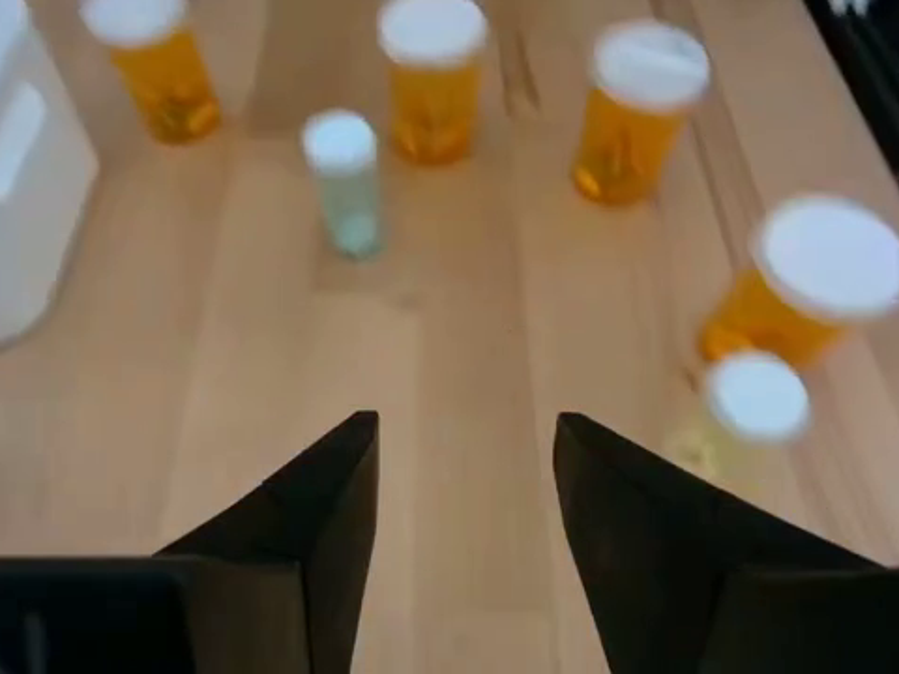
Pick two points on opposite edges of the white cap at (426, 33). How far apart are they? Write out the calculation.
Real size ≈ 4.5 cm
Opposite edges: (379, 33), (486, 33)
Size in pixels = 486 − 379 = 107 px
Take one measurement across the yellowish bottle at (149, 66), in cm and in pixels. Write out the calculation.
Real size ≈ 3.8 cm
Opposite edges: (121, 76), (198, 51)
Size in pixels = √((198 − 121)² + (76 − 51)²) = 81 px
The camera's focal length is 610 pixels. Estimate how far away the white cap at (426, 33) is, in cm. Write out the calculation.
Depth = focal length × real size ÷ size in pixels = 610 × 4.5 ÷ 107 = 25.7 cm
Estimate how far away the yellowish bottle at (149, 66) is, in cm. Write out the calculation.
Depth = focal length × real size ÷ size in pixels = 610 × 3.8 ÷ 81 = 28.6 cm
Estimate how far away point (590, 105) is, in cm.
25.7
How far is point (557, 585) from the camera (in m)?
0.208
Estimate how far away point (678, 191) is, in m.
0.293
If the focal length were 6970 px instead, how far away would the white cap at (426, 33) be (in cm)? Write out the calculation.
Depth = focal length × real size ÷ size in pixels = 6970 × 4.5 ÷ 107 = 293.1 cm
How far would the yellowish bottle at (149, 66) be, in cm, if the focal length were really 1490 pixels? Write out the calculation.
Depth = focal length × real size ÷ size in pixels = 1490 × 3.8 ÷ 81 = 69.9 cm
